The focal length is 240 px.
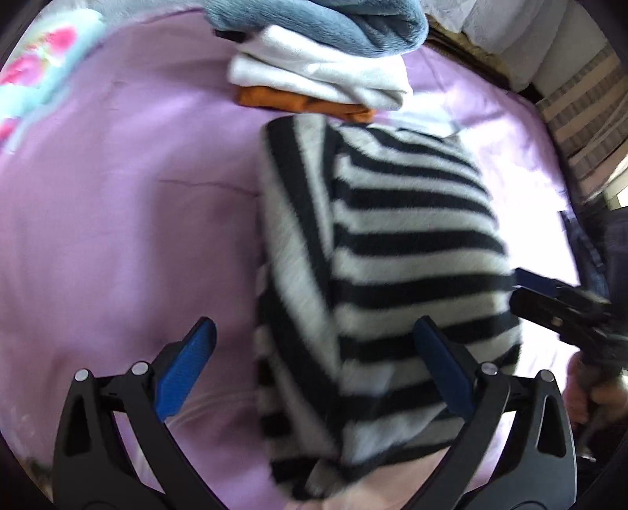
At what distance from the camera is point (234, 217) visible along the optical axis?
0.528 ft

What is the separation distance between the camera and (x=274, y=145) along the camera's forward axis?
0.409 ft

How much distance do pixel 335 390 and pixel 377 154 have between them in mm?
153

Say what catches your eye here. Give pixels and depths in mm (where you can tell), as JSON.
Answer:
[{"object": "folded black-and-white striped sweater", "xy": [392, 251], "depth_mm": 134}, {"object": "lilac sheet", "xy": [118, 220]}]

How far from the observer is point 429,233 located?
0.139 m

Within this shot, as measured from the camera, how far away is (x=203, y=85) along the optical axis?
16.9 cm

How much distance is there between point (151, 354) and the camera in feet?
0.397

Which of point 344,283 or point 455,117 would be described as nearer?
point 344,283

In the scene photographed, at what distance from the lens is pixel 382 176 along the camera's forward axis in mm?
153

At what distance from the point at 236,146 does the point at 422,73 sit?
1.216 ft

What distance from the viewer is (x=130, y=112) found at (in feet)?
0.458

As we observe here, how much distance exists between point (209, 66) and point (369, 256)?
248 mm

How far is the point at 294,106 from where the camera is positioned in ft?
0.612

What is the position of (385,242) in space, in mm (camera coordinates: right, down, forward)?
(41, -7, 136)

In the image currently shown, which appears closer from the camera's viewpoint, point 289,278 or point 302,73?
point 289,278

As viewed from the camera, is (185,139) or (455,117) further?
(455,117)

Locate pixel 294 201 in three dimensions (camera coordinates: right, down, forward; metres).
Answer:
(-0.010, -0.026, 0.117)

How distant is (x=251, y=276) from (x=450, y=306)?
0.126m
